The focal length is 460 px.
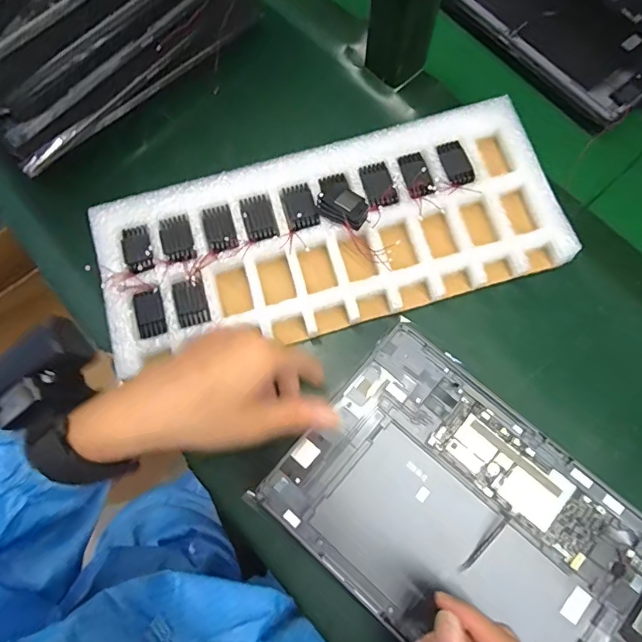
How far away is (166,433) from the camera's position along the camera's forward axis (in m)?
0.253

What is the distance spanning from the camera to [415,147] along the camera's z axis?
0.395 metres

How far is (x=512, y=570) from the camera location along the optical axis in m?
0.303

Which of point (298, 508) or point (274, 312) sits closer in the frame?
point (298, 508)

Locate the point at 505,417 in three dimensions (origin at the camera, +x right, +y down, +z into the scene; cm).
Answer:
(13.3, 7.0, 33.2)

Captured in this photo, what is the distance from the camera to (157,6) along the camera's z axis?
35.4 cm

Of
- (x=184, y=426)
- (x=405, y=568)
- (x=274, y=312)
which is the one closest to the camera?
(x=184, y=426)

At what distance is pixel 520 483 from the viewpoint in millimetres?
318

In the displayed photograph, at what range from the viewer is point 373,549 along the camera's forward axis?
1.028 ft

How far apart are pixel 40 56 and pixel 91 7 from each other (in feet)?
0.160

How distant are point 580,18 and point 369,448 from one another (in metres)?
0.456

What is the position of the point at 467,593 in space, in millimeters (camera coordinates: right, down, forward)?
(96, 178, 301)

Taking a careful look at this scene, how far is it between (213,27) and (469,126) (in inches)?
9.59

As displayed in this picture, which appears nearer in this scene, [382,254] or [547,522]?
[547,522]

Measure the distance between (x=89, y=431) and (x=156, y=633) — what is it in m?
0.108

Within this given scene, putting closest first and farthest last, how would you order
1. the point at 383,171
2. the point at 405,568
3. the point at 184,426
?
1. the point at 184,426
2. the point at 405,568
3. the point at 383,171

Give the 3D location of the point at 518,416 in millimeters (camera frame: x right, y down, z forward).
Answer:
(142, 69, 331)

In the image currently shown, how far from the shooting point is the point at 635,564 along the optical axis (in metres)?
0.303

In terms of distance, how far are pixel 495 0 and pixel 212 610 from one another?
1.864 ft

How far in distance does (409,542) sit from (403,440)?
2.66 inches

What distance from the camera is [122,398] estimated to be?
255 millimetres

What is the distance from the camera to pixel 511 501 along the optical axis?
1.034 ft
